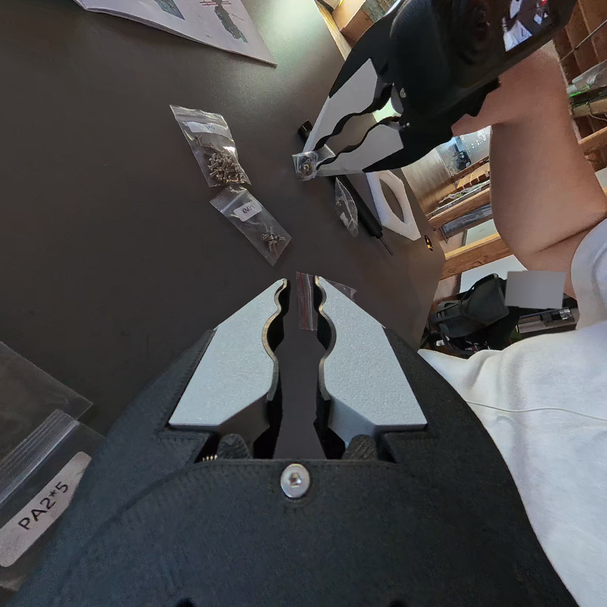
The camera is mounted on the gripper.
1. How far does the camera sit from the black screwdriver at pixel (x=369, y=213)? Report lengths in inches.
12.6 inches.
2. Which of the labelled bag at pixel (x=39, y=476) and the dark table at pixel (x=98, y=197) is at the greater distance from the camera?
Looks like the dark table.
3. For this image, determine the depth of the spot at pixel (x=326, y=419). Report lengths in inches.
About 3.1 inches.
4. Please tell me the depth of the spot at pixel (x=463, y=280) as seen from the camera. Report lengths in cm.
476.6 centimetres or so.
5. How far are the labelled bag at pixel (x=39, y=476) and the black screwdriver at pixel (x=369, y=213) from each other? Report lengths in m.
Around 0.338 metres.
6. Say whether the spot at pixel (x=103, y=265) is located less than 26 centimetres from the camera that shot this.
yes
